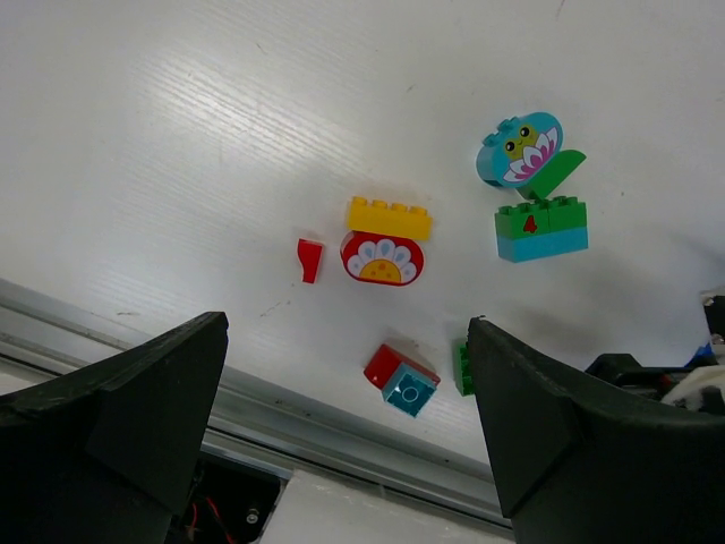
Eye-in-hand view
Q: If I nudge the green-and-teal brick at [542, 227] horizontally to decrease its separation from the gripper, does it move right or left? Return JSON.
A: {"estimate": "left"}
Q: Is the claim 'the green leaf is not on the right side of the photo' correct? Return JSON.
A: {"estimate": "no"}
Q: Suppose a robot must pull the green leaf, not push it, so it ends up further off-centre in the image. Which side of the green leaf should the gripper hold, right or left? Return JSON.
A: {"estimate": "right"}
